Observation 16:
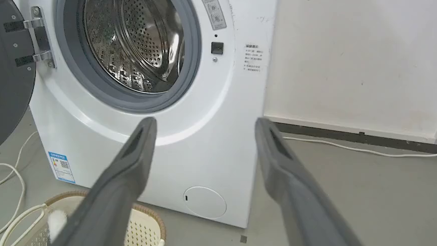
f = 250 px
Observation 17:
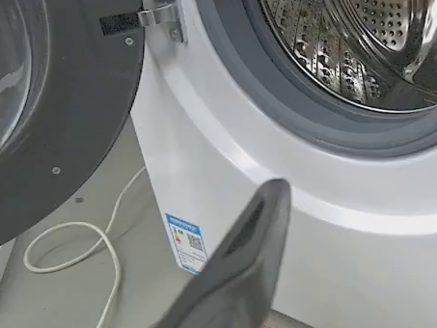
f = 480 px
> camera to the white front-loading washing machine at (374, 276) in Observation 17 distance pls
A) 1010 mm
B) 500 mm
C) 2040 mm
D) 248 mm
B) 500 mm
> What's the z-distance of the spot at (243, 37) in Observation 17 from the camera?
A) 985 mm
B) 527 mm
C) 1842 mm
B) 527 mm
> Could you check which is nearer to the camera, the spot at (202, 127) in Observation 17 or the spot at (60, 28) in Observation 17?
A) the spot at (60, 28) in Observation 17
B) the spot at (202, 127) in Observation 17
A) the spot at (60, 28) in Observation 17
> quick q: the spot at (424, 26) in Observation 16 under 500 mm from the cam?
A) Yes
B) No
B) No
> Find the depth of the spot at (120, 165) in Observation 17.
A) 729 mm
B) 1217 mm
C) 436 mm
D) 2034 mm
B) 1217 mm
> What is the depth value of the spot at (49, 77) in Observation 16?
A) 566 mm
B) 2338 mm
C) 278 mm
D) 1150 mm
A) 566 mm
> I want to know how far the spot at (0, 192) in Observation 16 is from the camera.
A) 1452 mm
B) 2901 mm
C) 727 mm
C) 727 mm
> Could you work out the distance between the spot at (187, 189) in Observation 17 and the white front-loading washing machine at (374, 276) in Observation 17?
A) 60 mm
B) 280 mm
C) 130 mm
B) 280 mm
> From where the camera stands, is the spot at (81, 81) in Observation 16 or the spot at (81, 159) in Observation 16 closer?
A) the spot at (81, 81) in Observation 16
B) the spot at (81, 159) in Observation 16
A) the spot at (81, 81) in Observation 16
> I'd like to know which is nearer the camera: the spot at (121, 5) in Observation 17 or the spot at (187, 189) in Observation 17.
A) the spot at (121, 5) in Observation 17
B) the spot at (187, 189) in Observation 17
A) the spot at (121, 5) in Observation 17
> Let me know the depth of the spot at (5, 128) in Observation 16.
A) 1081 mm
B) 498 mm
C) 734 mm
B) 498 mm
